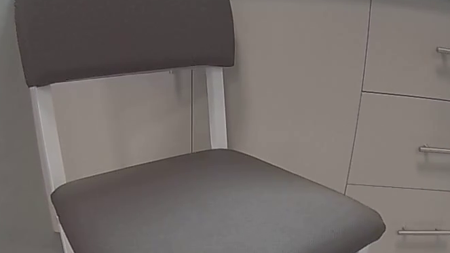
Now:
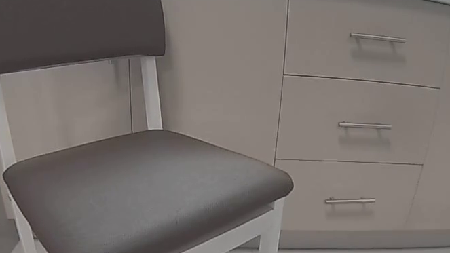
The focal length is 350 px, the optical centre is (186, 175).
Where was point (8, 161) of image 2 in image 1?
[57, 181]
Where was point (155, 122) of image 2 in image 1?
[220, 140]
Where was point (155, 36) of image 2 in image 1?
[224, 44]
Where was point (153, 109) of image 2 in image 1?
[218, 125]
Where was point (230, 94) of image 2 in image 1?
[301, 111]
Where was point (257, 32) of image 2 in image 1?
[334, 43]
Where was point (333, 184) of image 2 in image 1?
[407, 213]
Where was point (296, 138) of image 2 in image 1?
[371, 161]
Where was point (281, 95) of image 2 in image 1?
[357, 114]
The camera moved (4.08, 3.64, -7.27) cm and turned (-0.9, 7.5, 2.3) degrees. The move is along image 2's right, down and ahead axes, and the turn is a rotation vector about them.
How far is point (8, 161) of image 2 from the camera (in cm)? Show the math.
Same point in image 1: (57, 181)
Lens distortion: too large to triangulate
Estimated depth ~ 60.9 cm
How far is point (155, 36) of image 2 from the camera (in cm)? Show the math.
Same point in image 1: (224, 44)
Lens distortion: too large to triangulate
Estimated depth ~ 70.6 cm
